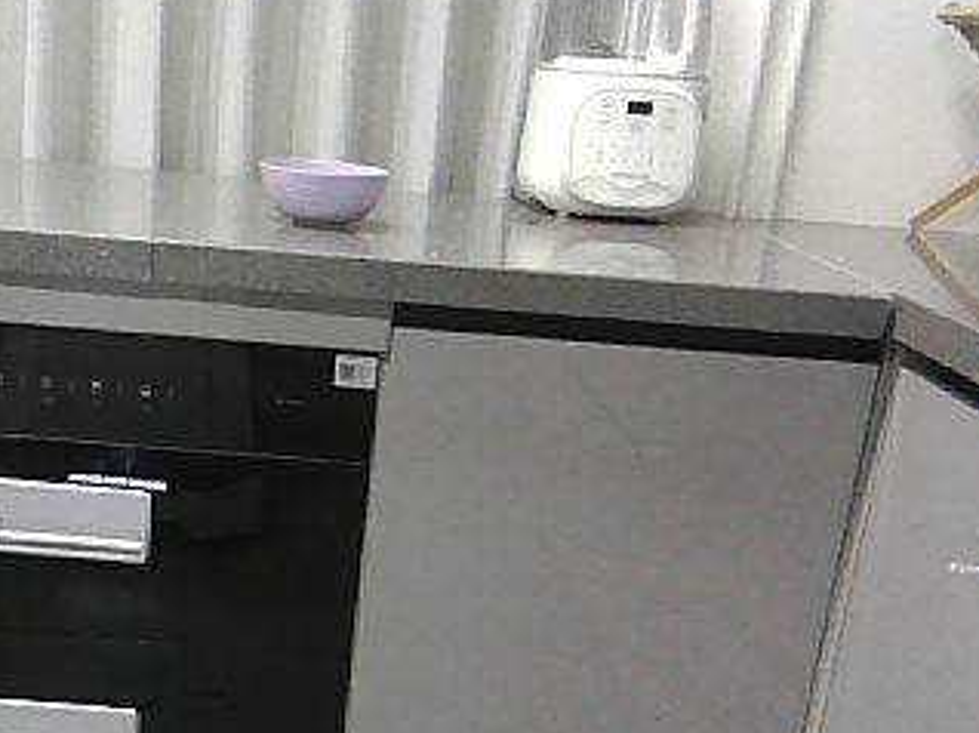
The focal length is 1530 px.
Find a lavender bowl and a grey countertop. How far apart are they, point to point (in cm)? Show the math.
Lavender bowl: at (321, 192), depth: about 152.6 cm
Grey countertop: at (69, 238), depth: about 139.6 cm
Difference across the image: about 24.4 cm
Depth difference = 152.6 - 139.6 = 13.0 cm
Distance = sqrt(difference across the image^2 + depth difference^2) = sqrt(24.4^2 + 13.0^2) = 27.6 cm
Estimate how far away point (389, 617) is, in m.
1.53
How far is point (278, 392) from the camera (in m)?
1.46
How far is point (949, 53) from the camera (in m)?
1.92
